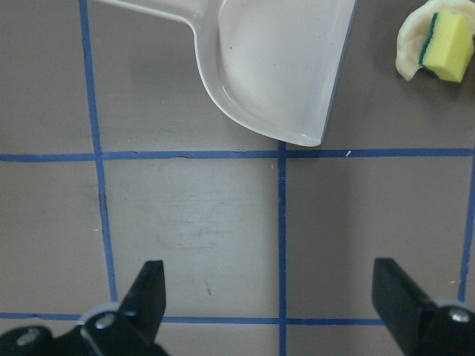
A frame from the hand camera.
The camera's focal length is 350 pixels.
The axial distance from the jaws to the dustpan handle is 25.7 centimetres.
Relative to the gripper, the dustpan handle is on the left.
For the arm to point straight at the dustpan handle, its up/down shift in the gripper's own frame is 17.0 centimetres up.
